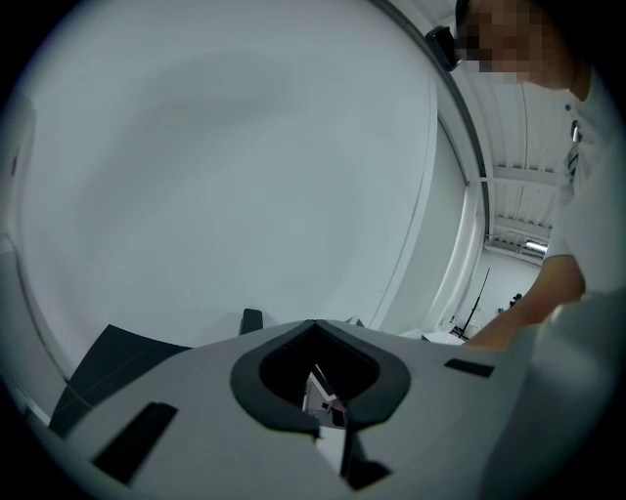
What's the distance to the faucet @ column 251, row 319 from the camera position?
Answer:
About 28.1 cm
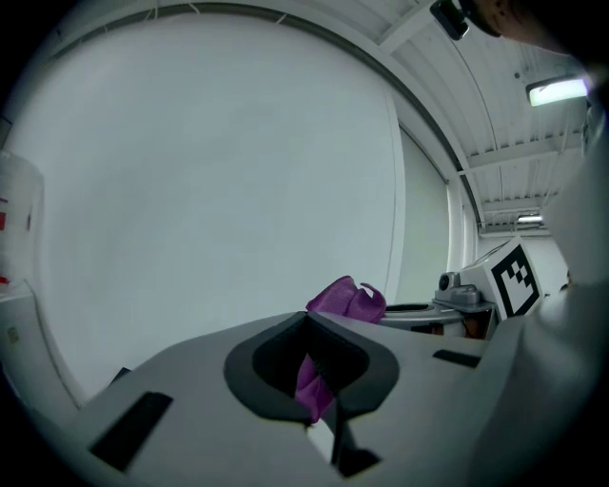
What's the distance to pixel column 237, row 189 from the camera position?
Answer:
About 33.6 cm
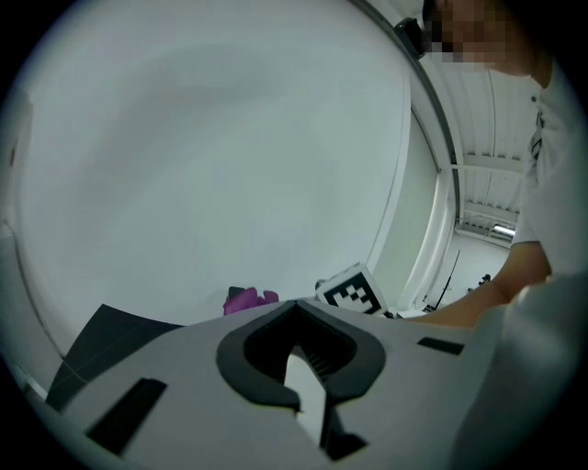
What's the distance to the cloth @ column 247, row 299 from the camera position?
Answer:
About 20.7 cm
